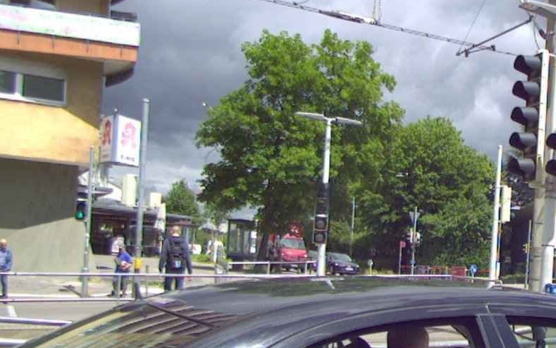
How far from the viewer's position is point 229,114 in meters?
30.2

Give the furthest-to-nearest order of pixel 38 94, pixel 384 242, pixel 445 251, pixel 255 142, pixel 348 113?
pixel 384 242, pixel 445 251, pixel 348 113, pixel 255 142, pixel 38 94

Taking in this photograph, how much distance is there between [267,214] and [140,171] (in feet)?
57.0

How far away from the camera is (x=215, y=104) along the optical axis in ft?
101

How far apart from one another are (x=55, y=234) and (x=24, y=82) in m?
8.08

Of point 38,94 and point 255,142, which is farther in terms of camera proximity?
point 255,142

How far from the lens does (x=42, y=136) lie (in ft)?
82.3

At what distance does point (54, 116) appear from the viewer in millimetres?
25213

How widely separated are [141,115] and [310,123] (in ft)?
52.9

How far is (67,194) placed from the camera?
86.4ft

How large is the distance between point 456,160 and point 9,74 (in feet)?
146

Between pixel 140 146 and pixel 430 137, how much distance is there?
50675 millimetres

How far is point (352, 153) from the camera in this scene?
116ft

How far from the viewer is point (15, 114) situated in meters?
24.9

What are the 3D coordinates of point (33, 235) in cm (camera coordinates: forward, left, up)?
(2560, 797, -208)

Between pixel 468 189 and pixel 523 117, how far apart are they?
188ft

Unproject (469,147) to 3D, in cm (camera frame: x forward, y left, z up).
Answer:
(6381, -1775, 254)

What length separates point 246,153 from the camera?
30419 mm

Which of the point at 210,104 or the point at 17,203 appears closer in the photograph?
the point at 17,203

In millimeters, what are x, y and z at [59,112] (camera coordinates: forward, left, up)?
(25278, 6894, 1822)

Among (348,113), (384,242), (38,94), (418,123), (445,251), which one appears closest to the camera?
(38,94)

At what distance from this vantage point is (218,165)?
3284 centimetres

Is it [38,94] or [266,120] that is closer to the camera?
[38,94]
